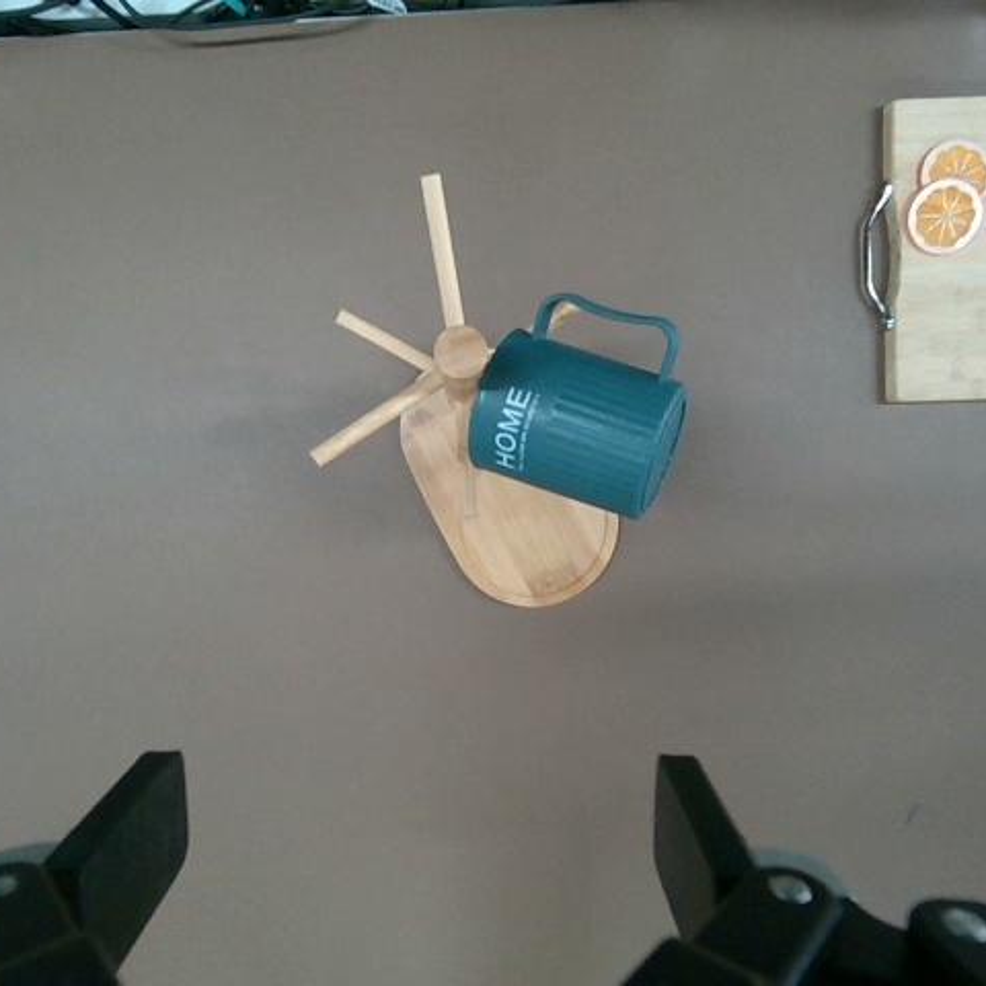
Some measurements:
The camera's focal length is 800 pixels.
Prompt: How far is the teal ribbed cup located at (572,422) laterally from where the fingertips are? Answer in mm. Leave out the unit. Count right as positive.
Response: 60

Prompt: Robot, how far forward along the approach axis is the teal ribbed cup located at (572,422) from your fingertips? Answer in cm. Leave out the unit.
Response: 24.0

